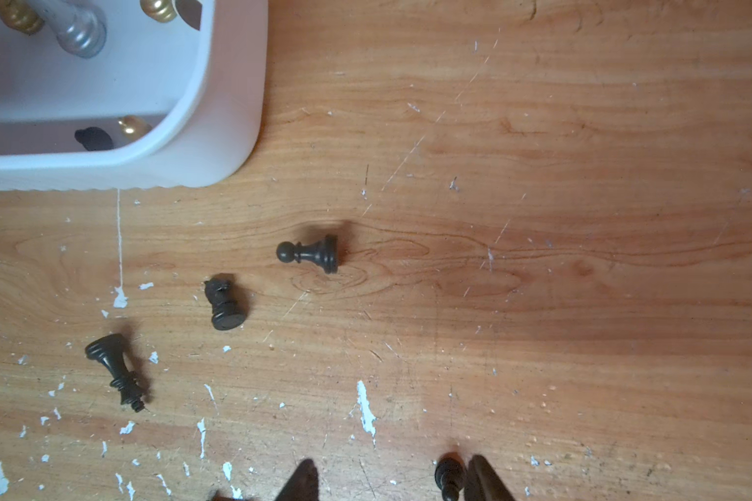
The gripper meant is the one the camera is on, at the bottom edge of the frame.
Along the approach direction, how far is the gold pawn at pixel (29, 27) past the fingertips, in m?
0.222 m.

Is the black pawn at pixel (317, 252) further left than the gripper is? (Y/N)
Y

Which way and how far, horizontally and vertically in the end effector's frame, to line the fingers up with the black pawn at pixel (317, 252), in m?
It's 0.045 m left and 0.021 m up.

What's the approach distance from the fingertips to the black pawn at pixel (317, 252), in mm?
113 mm more.

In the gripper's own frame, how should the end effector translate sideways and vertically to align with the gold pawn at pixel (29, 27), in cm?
The gripper should go 26.2 cm left and 13.7 cm up.

